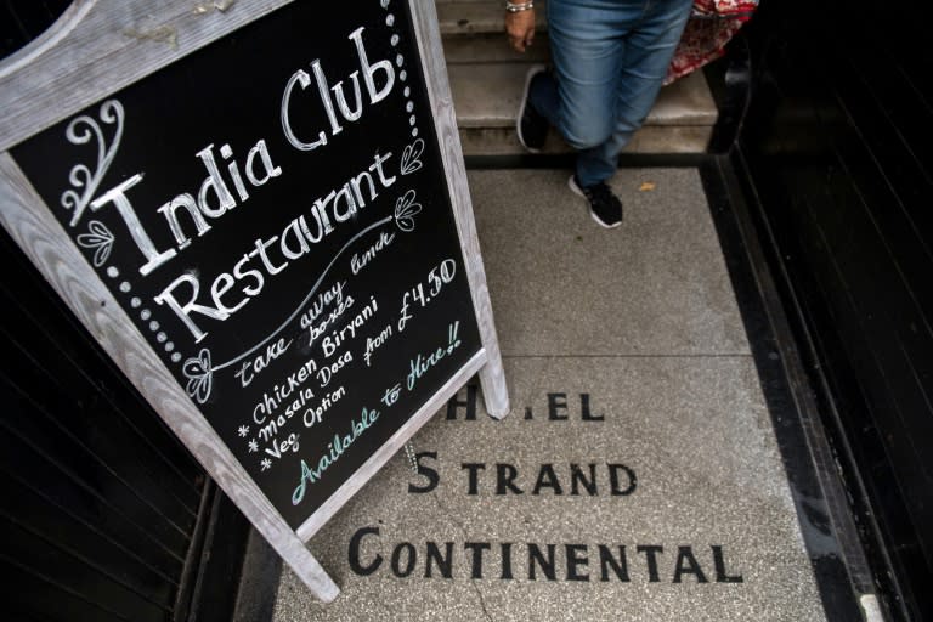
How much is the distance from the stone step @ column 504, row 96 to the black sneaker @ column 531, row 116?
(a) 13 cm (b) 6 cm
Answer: a
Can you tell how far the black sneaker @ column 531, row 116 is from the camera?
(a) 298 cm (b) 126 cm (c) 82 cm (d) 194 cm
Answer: d
